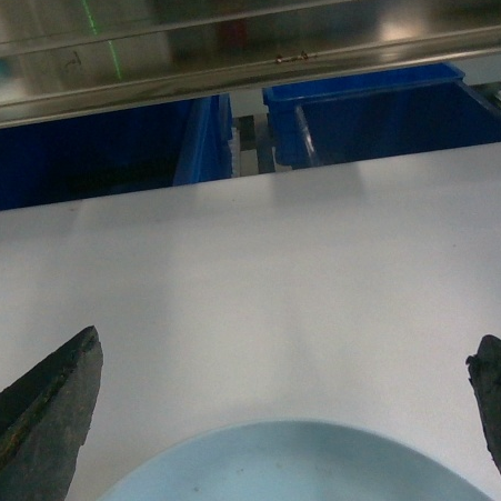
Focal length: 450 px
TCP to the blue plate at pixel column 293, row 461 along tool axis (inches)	1.0
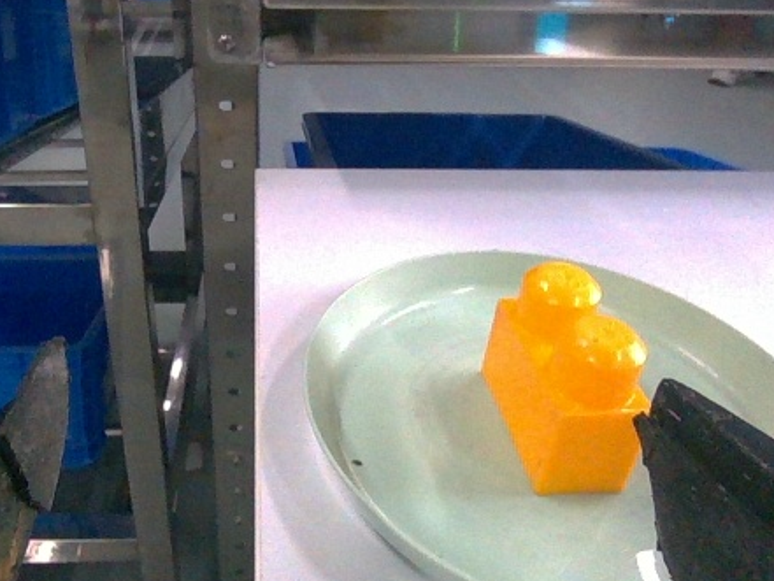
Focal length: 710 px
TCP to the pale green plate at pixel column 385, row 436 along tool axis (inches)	4.4
